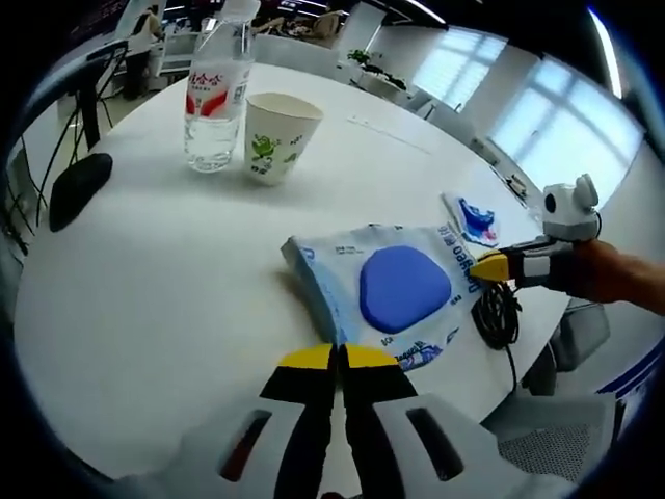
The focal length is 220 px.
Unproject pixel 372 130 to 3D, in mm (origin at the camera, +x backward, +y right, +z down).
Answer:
(-452, 77, -270)

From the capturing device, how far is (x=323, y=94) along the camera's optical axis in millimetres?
536

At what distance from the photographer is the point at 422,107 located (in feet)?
7.442

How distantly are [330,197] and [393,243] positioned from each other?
0.274 feet

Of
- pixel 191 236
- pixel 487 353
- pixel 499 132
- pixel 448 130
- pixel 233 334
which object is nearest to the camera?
pixel 233 334

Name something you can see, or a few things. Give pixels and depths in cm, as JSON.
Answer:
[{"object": "table", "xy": [156, 281], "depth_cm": 11.0}, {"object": "wipes pack", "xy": [390, 296], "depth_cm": 16.7}]

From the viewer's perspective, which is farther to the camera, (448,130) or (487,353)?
(448,130)

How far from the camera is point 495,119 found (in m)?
1.959

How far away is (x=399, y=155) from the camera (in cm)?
40.8

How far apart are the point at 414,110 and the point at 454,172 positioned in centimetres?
225.1

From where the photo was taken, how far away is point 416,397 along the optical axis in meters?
0.059

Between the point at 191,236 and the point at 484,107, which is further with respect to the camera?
the point at 484,107

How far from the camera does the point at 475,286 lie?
0.214 meters

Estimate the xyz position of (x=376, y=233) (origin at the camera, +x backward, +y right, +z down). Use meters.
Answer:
(-0.212, 0.037, -0.014)

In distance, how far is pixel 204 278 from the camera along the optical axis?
129 millimetres

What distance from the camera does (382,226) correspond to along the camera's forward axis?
0.728 ft

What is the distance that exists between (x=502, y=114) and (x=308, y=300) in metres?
3.227

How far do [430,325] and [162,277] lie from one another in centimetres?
21.6
